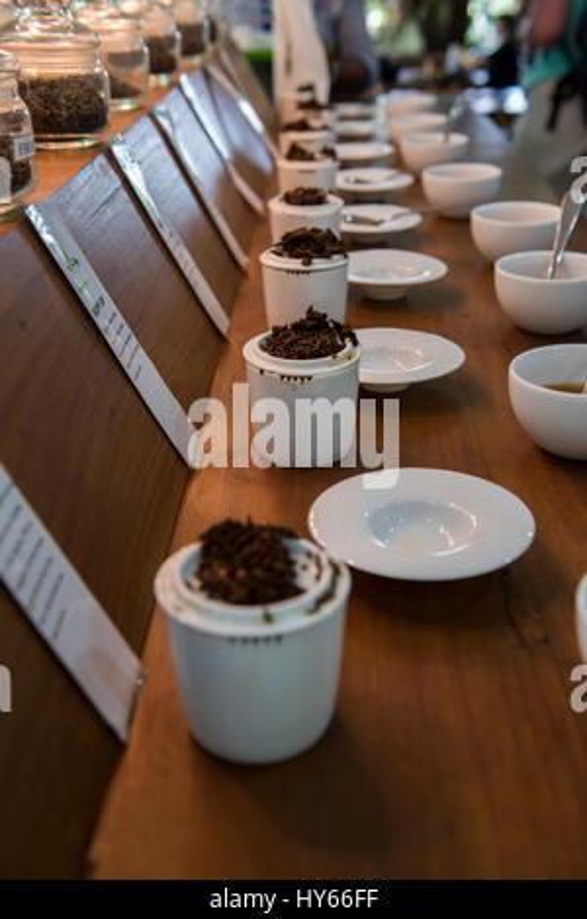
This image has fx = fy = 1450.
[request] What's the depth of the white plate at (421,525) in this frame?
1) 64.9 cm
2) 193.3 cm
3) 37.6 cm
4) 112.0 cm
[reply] 1)
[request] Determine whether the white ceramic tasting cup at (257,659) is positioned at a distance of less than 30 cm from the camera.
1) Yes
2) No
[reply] 2)
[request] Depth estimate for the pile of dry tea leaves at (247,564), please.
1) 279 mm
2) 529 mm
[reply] 2)
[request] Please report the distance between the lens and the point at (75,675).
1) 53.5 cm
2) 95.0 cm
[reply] 1)
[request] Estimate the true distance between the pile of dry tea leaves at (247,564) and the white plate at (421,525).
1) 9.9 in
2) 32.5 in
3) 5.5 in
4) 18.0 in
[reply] 3)
